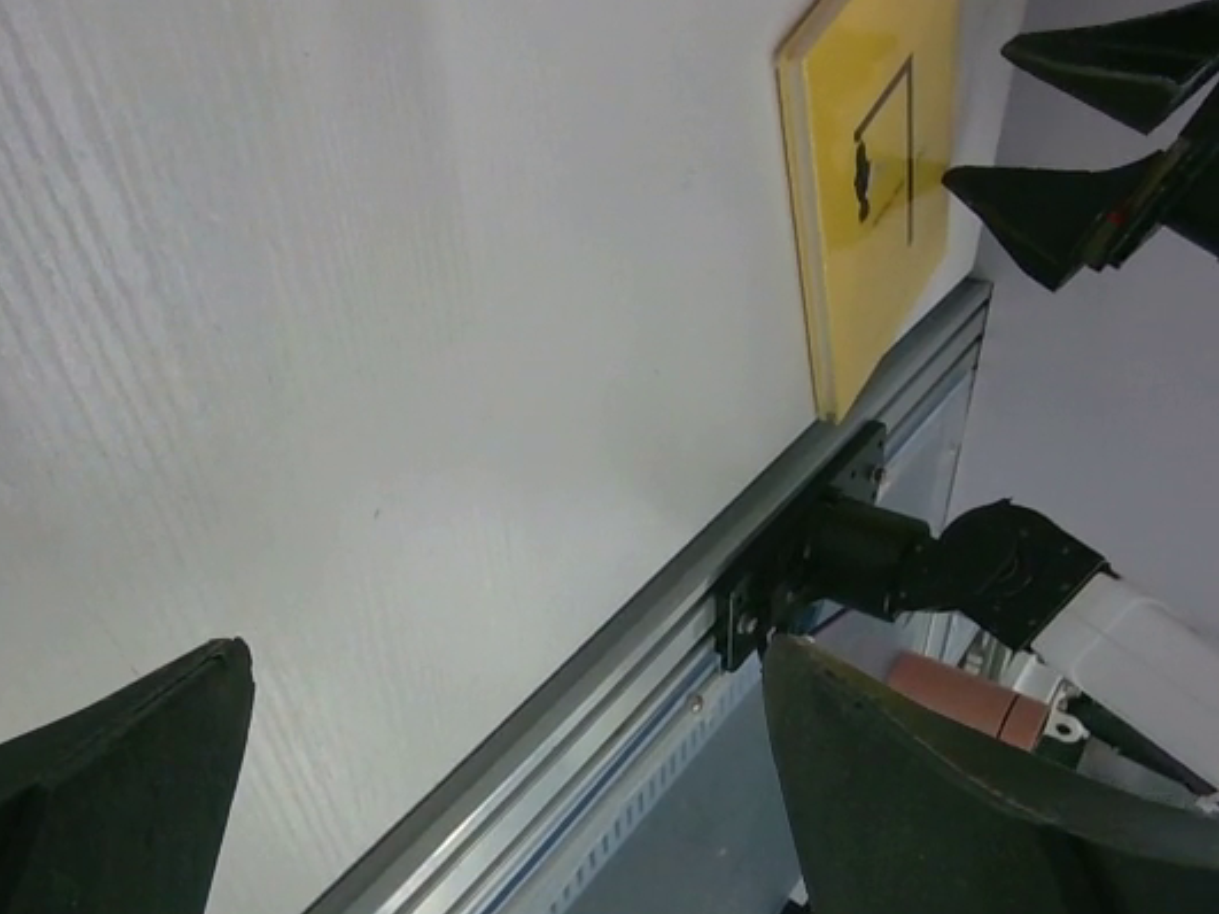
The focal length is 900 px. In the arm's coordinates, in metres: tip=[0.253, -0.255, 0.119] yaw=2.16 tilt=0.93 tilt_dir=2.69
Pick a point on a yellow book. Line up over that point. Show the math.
Yellow book: pixel (866, 67)
Going straight down, the gripper lands at: (168, 500)
Offset right in the image: about 0.342 m
Offset up in the image: about 0.098 m
Image right, in the arm's axes = (cos(yaw), sin(yaw)) = (cos(2.16), sin(2.16)) = (-0.556, 0.831)
Image up, in the arm's axes = (-sin(yaw), cos(yaw)) = (-0.831, -0.556)
Move = offset right * image right + offset up * image up = 0.342 * (-0.556, 0.831) + 0.098 * (-0.831, -0.556) = (-0.272, 0.230) m
New position = tip + move = (0.253, -0.255) + (-0.272, 0.230) = (-0.019, -0.025) m
Length of the move = sqrt((-0.272)^2 + 0.230^2) = 0.356 m
Lined up before moving (within 0.02 m)? 0.356 >= 0.02, so no
